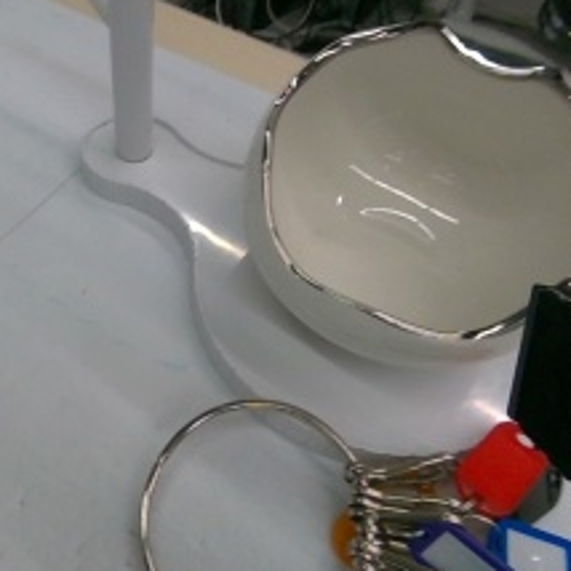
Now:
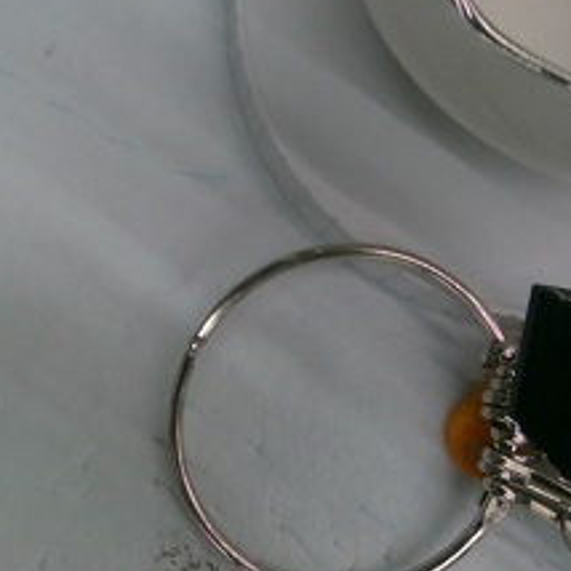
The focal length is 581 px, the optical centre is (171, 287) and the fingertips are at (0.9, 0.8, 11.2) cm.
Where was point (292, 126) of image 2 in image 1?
[224, 334]
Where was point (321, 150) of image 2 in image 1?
[241, 347]
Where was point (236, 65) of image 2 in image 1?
[193, 302]
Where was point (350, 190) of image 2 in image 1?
[258, 370]
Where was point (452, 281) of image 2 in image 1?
[322, 425]
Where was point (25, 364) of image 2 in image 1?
[46, 474]
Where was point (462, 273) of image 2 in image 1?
[329, 422]
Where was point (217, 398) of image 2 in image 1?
[173, 504]
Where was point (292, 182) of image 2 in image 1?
[224, 366]
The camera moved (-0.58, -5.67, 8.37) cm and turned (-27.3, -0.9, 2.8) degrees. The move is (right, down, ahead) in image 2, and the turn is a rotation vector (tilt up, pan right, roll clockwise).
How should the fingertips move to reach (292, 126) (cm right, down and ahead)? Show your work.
Same point in image 1: (224, 334)
Lens distortion: small
Without the rotation = (224, 334) rotated by (27.3, 0.9, -2.8) degrees = (233, 41)
Shift in y = 41 − 126 = -85 px
Pixels from centre = 41 − 287 = -246 px
Depth = (focal length × move down − pixels from centre × move ahead) / shift = (581 × (-5.67) − (-246) × 8.37) / (-85) = (-3294.27 − (-2059.02)) / (-85) = -1235.25 / (-85) = 14.5 cm
Right of the camera = (x − centre x) × depth / focal length = (292 − 171) × 14.5 / 581 = 3.0 cm
Down from the camera = (y − centre y) × depth / focal length = (126 − 287) × 14.5 / 581 = -4.0 cm
From the fingertips = (right, down, depth) − fingertips = (3.0, -4.0, 14.5) − (0.9, 0.8, 11.2) = (2.1, -4.8, 3.3) cm
Is that point where the fingertips would close? no
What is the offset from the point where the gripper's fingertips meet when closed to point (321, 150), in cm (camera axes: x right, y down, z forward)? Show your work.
Same point in image 1: (241, 347)
Lens distortion: small
Without the rotation = (241, 347) rotated by (27.3, 0.9, -2.8) degrees = (252, 55)
Shift in y = 55 − 150 = -95 px
Pixels from centre = 55 − 287 = -232 px
Depth = (focal length × move down − pixels from centre × move ahead) / shift = (581 × (-5.67) − (-232) × 8.37) / (-95) = (-3294.27 − (-1941.84)) / (-95) = -1352.43 / (-95) = 14.2 cm
Right of the camera = (x − centre x) × depth / focal length = (321 − 171) × 14.2 / 581 = 3.7 cm
Down from the camera = (y − centre y) × depth / focal length = (150 − 287) × 14.2 / 581 = -3.3 cm
From the fingertips = (right, down, depth) − fingertips = (3.7, -3.3, 14.2) − (0.9, 0.8, 11.2) = (2.8, -4.1, 3.0) cm
Is that point where the fingertips would close? no
